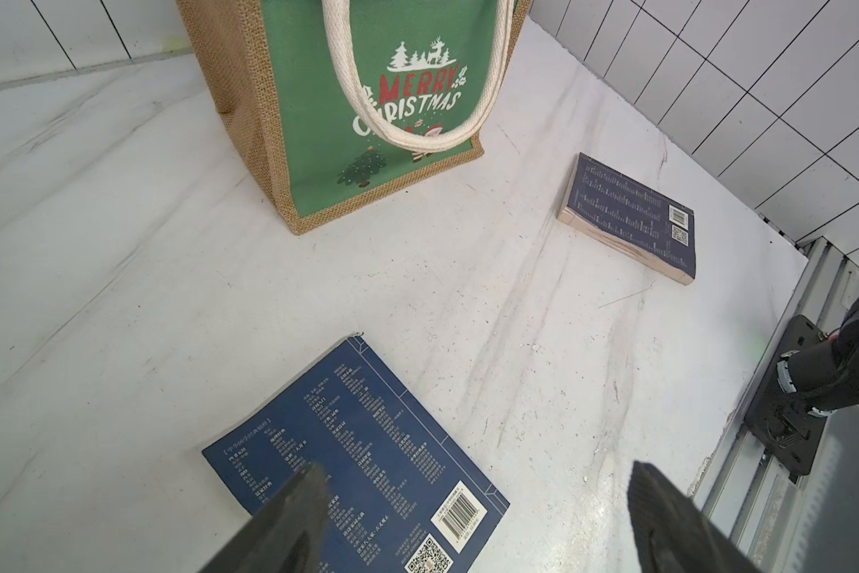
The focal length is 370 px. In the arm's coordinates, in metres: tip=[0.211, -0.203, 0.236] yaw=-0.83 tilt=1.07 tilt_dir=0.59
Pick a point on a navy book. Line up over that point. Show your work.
Navy book: pixel (417, 508)
Going straight down, the gripper lands at: (394, 513)
Gap right in the image ~ 0.016 m
Gap up in the image ~ 0.003 m
Image right, in the arm's axes = (cos(yaw), sin(yaw)) = (cos(-0.83), sin(-0.83)) = (0.675, -0.738)
Image up, in the arm's axes = (-sin(yaw), cos(yaw)) = (0.738, 0.675)
Move = gap right * image right + gap up * image up = 0.016 * (0.675, -0.738) + 0.003 * (0.738, 0.675) = (0.013, -0.010) m
Target = tip + move = (0.211, -0.203) + (0.013, -0.010) = (0.224, -0.213) m
Distance to move = sqrt(0.013**2 + (-0.010)**2) = 0.016 m
Lined up before moving (within 0.02 m)? 0.016 < 0.02, so yes
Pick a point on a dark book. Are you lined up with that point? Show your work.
Dark book: pixel (611, 208)
Going straight down, the gripper lands at: (394, 513)
Gap right in the image ~ 0.242 m
Gap up in the image ~ 0.314 m
Image right, in the arm's axes = (cos(yaw), sin(yaw)) = (cos(-0.83), sin(-0.83)) = (0.675, -0.738)
Image up, in the arm's axes = (-sin(yaw), cos(yaw)) = (0.738, 0.675)
Move = gap right * image right + gap up * image up = 0.242 * (0.675, -0.738) + 0.314 * (0.738, 0.675) = (0.395, 0.033) m
Target = tip + move = (0.211, -0.203) + (0.395, 0.033) = (0.606, -0.170) m
Distance to move = sqrt(0.395**2 + 0.033**2) = 0.396 m
Lined up (within 0.02 m)? 0.396 >= 0.02, so no
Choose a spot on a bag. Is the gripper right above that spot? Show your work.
Bag: pixel (355, 80)
Going straight down, the gripper lands at: (394, 513)
Gap right in the image ~ -0.062 m
Gap up in the image ~ 0.210 m
Image right, in the arm's axes = (cos(yaw), sin(yaw)) = (cos(-0.83), sin(-0.83)) = (0.675, -0.738)
Image up, in the arm's axes = (-sin(yaw), cos(yaw)) = (0.738, 0.675)
Move = gap right * image right + gap up * image up = -0.062 * (0.675, -0.738) + 0.210 * (0.738, 0.675) = (0.113, 0.188) m
Target = tip + move = (0.211, -0.203) + (0.113, 0.188) = (0.324, -0.015) m
Distance to move = sqrt(0.113**2 + 0.188**2) = 0.219 m
Lined up (within 0.02 m)? 0.219 >= 0.02, so no
